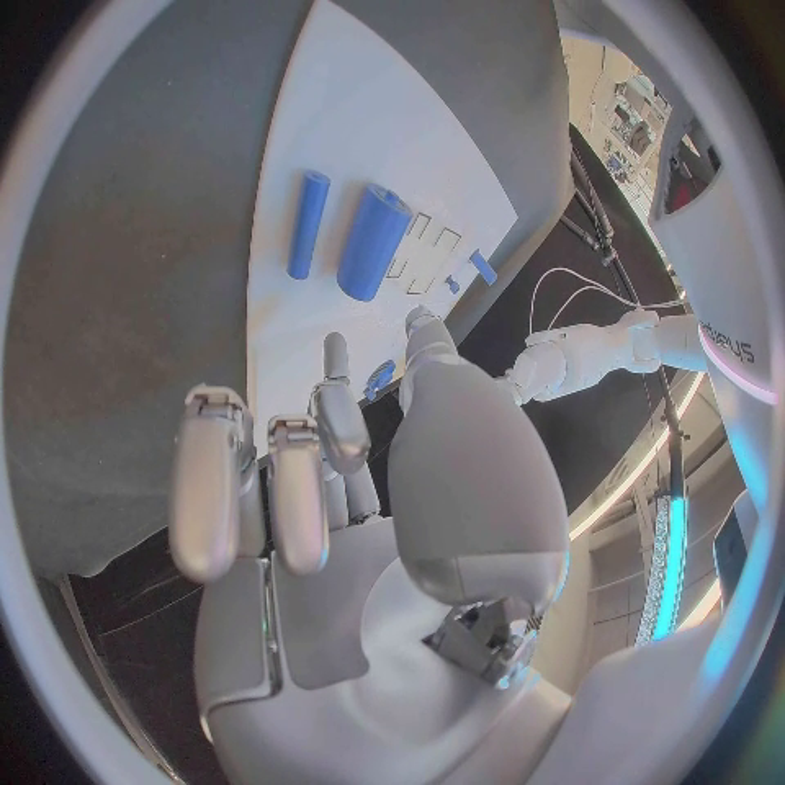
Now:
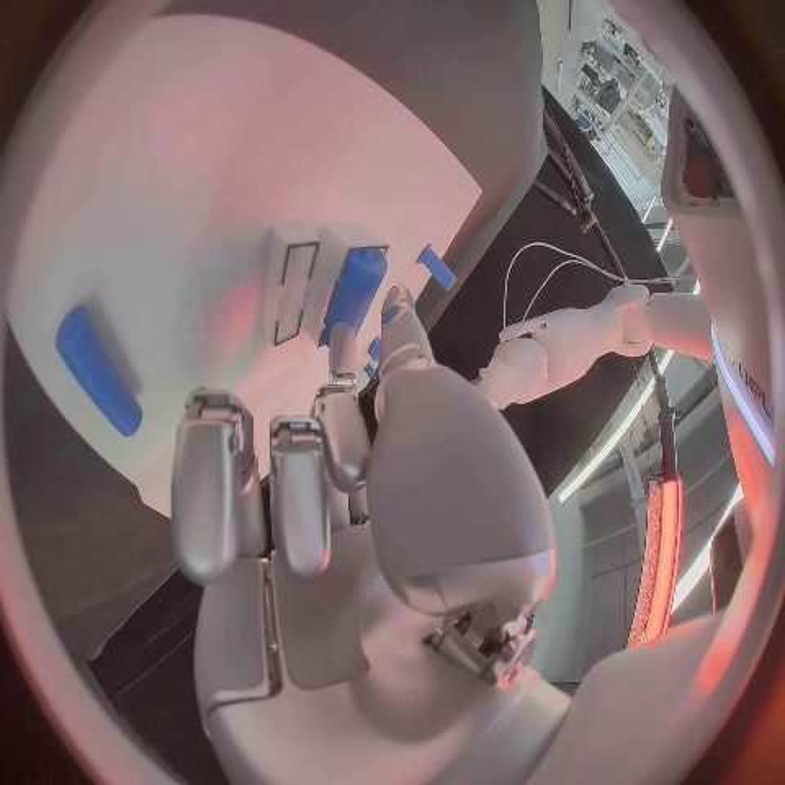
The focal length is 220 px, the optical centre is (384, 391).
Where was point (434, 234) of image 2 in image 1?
[480, 241]
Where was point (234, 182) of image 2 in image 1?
[404, 166]
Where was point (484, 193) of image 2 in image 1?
[519, 220]
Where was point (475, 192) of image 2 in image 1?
[511, 216]
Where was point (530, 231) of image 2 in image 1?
[556, 260]
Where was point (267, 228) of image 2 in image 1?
[406, 198]
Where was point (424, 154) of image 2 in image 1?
[485, 182]
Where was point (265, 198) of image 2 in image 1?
[412, 182]
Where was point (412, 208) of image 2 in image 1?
[472, 217]
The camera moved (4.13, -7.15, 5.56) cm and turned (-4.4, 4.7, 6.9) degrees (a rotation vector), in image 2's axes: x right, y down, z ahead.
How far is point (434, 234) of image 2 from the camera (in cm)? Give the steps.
Match in image 1: (480, 241)
Lens distortion: too large to triangulate
Depth by eye ≈ 21.4 cm
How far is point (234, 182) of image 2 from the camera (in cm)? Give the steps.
Match in image 1: (404, 166)
Lens distortion: too large to triangulate
Depth by eye ≈ 5.3 cm
